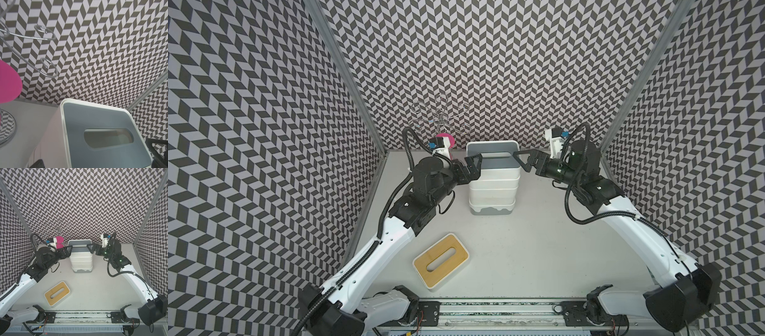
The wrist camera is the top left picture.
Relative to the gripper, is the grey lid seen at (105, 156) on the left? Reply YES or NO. NO
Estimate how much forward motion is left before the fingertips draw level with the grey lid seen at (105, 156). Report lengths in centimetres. 4.5 centimetres
